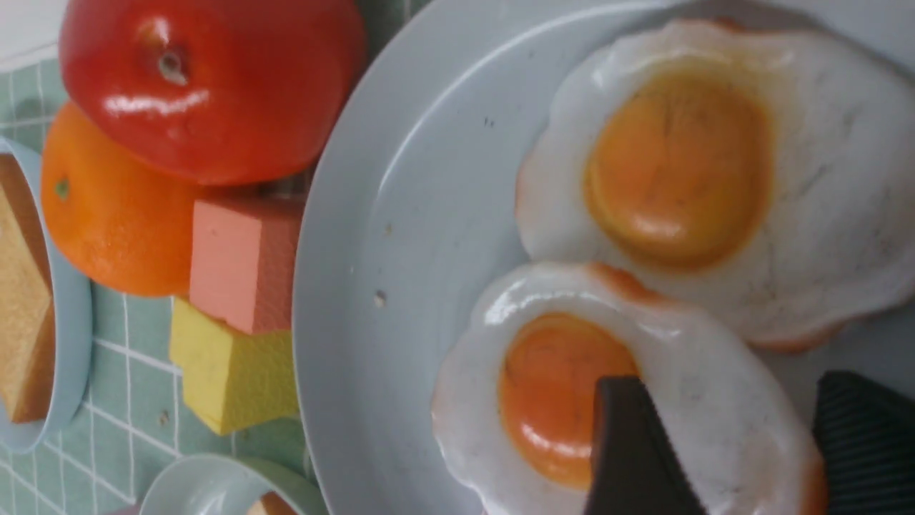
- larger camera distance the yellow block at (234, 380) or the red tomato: The yellow block
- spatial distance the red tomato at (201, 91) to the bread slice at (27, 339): 0.298 m
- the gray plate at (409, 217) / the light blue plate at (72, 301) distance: 0.241 m
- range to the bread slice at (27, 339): 0.368 m
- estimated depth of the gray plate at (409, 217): 0.186 m
